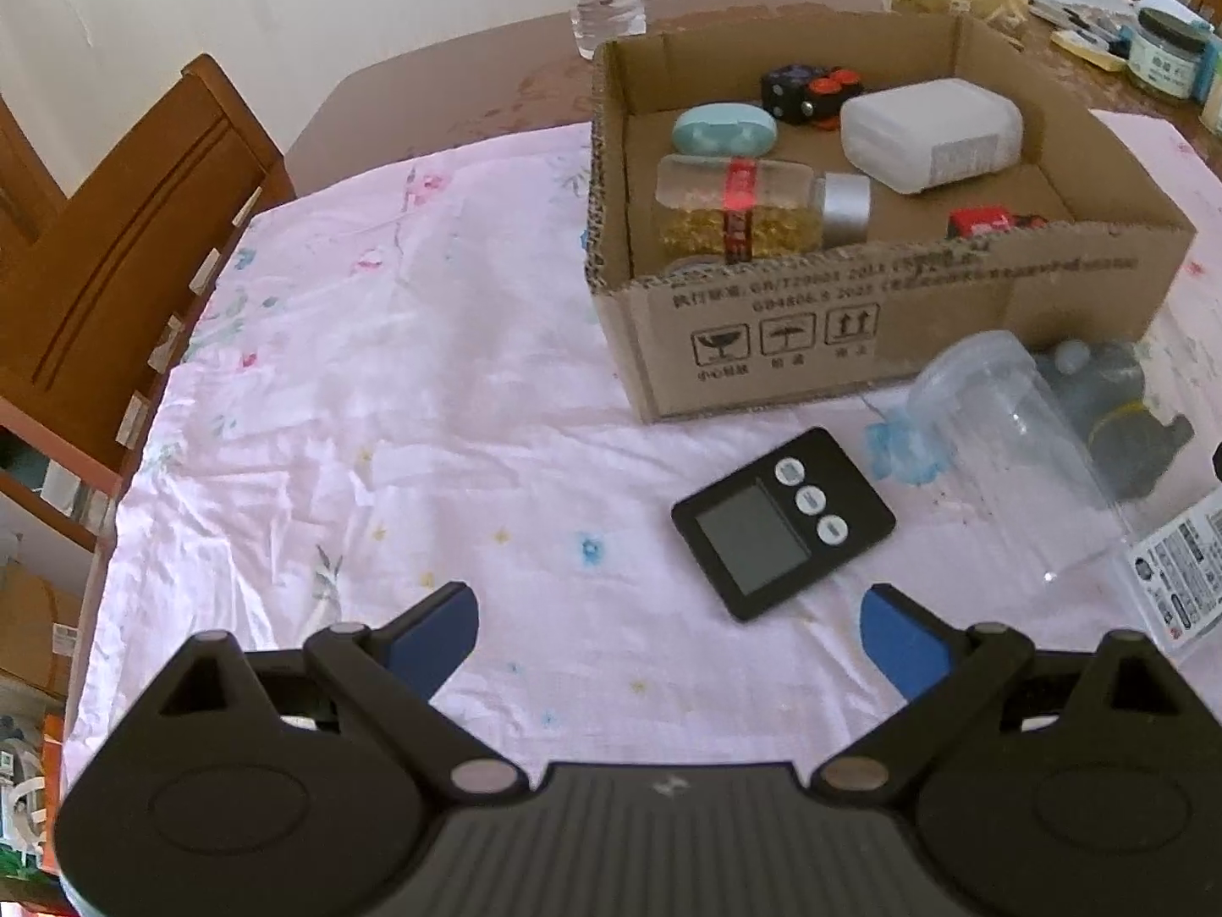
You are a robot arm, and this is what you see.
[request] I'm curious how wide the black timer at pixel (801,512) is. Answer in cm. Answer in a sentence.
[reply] The black timer at pixel (801,512) is approximately 6.8 cm in width.
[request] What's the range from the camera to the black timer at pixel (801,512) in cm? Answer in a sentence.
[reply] Along the camera's viewing axis, the black timer at pixel (801,512) is 22.0 cm out.
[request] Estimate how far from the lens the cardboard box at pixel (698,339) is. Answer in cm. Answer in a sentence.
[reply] The camera depth at the cardboard box at pixel (698,339) is 21.5 cm.
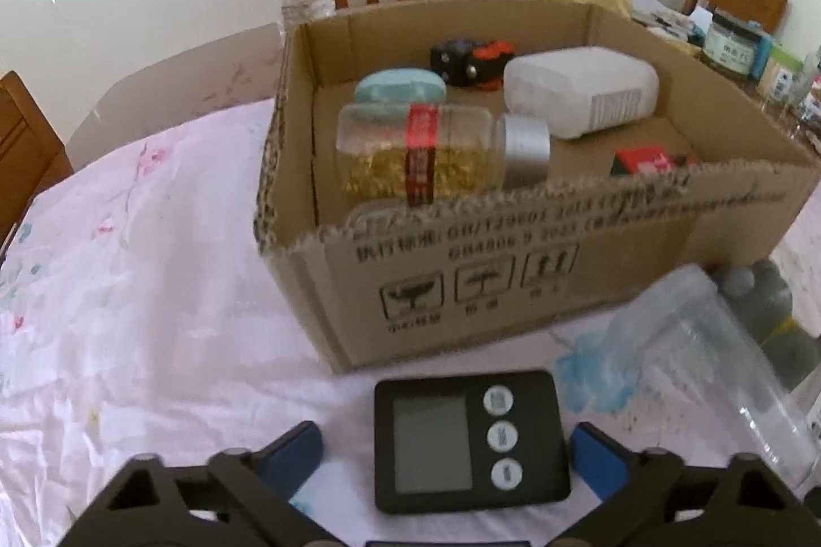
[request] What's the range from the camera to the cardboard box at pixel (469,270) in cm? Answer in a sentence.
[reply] Along the camera's viewing axis, the cardboard box at pixel (469,270) is 12.9 cm out.
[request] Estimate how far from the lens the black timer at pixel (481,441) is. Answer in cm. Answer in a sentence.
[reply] The camera depth at the black timer at pixel (481,441) is 14.4 cm.
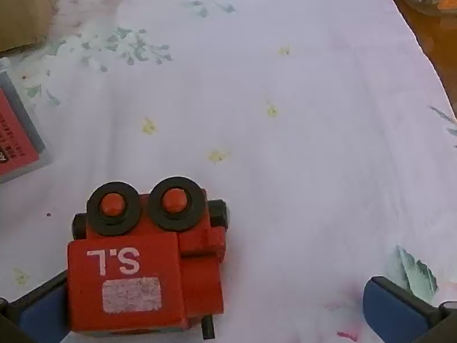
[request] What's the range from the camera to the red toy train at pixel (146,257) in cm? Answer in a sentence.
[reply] Along the camera's viewing axis, the red toy train at pixel (146,257) is 12.1 cm out.
